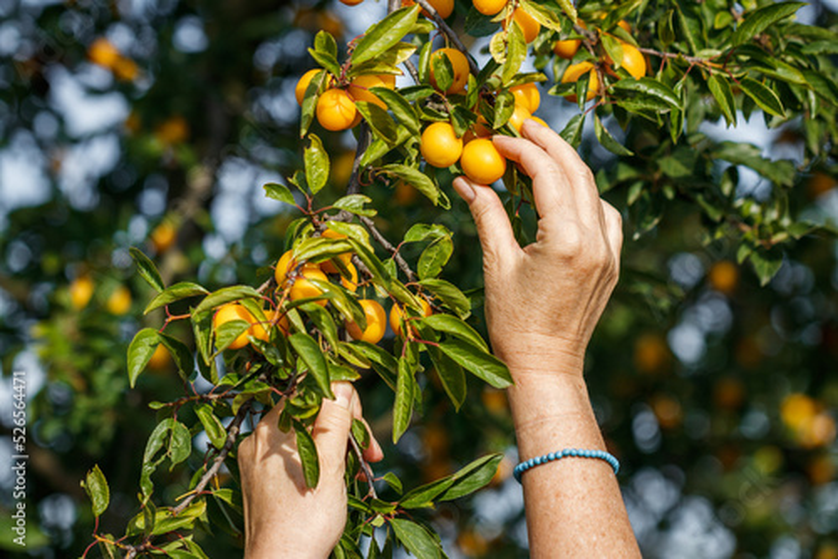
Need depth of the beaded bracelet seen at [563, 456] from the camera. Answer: 74.6 centimeters
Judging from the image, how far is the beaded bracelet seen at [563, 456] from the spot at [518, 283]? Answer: 11.7 centimeters
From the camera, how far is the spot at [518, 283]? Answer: 77.2 centimeters
